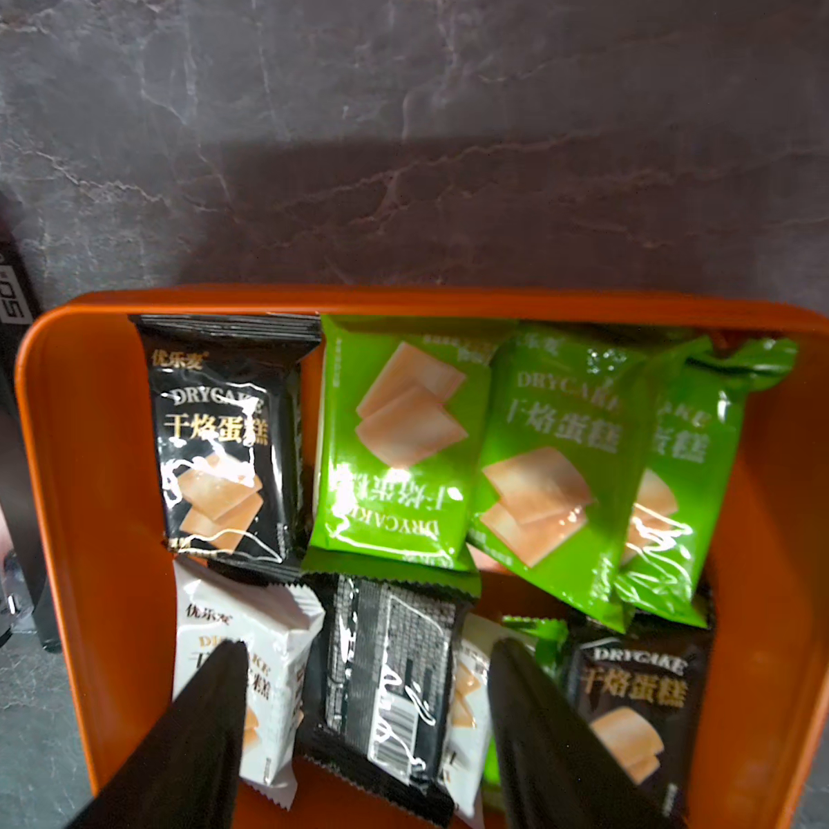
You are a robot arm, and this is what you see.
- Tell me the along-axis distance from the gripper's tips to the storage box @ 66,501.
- I'd say 1.5 inches.
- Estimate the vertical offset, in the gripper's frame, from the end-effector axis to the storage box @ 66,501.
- Moving 0.4 inches up aligns it.
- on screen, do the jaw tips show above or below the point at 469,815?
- In the frame, the jaw tips are above the point at 469,815.
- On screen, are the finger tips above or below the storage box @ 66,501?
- The finger tips appear below the storage box @ 66,501 in the frame.
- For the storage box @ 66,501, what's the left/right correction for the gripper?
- 3.2 inches left, approximately.
